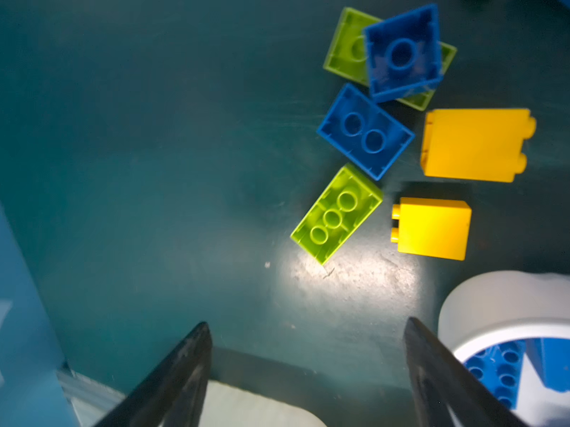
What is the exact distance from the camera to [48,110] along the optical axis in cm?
29.5

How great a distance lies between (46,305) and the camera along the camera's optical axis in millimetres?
470

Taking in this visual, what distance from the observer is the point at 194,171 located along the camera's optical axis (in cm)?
22.8

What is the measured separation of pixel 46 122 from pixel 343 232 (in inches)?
14.62

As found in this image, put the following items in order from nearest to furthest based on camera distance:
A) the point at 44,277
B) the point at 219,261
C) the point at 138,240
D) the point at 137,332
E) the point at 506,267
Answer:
the point at 506,267
the point at 219,261
the point at 138,240
the point at 137,332
the point at 44,277

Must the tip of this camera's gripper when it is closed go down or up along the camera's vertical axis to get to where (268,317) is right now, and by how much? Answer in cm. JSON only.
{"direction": "down", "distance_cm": 5.1}

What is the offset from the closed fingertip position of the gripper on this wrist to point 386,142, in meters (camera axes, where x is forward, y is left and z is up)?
(0.035, -0.052, 0.083)

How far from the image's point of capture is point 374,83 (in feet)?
0.371

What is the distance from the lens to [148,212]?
0.899 ft

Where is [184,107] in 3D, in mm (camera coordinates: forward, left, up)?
(211, 86, 87)

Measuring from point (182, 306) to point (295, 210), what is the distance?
197 millimetres

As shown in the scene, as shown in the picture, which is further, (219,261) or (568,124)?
(219,261)

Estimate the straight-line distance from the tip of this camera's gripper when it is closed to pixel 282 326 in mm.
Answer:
154

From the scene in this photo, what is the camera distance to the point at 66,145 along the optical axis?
0.301 metres

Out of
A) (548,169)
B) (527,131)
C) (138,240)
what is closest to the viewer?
(527,131)

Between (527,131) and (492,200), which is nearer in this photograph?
(527,131)

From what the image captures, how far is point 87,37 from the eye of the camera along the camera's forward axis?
235 millimetres

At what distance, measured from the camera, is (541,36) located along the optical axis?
0.106m

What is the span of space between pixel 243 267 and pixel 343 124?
15.8cm

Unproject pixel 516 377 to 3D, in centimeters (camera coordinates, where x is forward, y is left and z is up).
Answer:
(13.8, -13.8, -9.2)

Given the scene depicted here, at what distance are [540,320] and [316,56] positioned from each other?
0.564 feet

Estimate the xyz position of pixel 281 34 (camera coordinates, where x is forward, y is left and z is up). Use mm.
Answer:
(158, 2, 115)

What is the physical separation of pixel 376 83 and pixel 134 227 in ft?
0.960

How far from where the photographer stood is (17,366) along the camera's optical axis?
1.627 ft

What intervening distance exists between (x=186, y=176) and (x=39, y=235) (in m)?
0.330

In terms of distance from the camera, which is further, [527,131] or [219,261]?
[219,261]

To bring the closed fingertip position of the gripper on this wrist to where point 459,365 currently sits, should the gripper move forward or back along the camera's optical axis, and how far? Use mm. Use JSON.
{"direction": "back", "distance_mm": 29}
